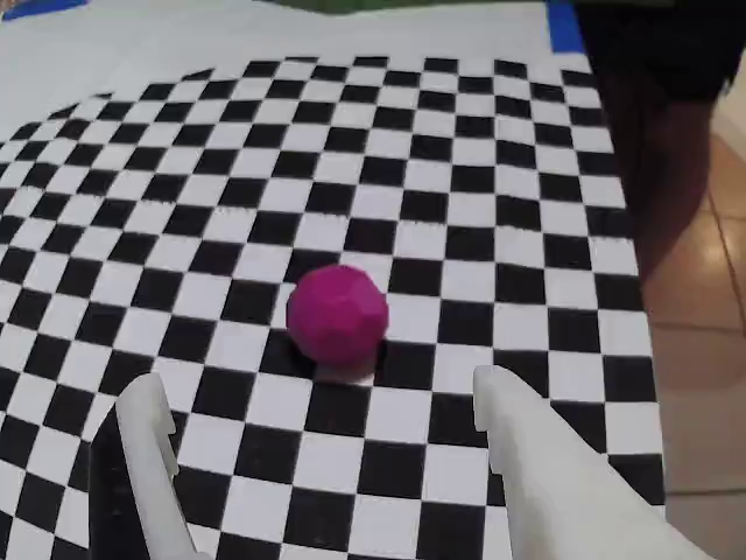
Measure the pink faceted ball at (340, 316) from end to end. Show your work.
Actual span: about 3.2 cm
Edge pixels: (292, 292), (381, 337)
Span in pixels = sqrt((381 - 292)^2 + (337 - 292)^2) = 100 px
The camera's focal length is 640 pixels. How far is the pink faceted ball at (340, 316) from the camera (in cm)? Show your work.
Depth = focal length * actual span / span in pixels = 640 * 3.2 / 100 = 20.5 cm
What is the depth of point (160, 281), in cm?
23.6
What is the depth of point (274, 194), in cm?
27.0
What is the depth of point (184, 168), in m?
0.28
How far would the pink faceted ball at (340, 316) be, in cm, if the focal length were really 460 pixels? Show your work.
Depth = focal length * actual span / span in pixels = 460 * 3.2 / 100 = 14.7 cm
